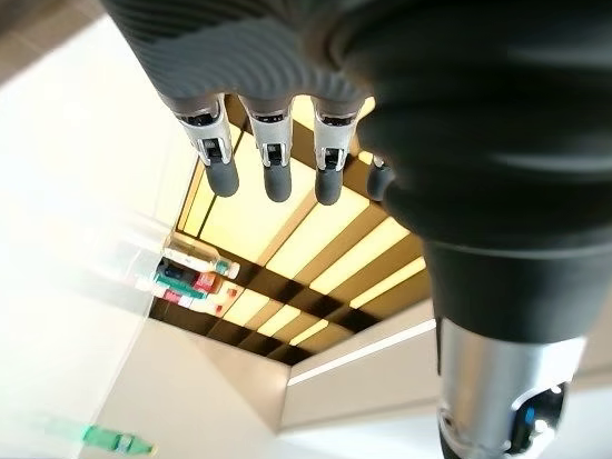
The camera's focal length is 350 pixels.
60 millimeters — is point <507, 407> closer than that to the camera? no
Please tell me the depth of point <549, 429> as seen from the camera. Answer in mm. approximately 102 millimeters
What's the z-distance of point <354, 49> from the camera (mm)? approximately 66 millimeters
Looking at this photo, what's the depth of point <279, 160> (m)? approximately 0.178 meters
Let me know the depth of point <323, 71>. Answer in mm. approximately 85 millimeters
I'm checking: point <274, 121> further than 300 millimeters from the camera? no
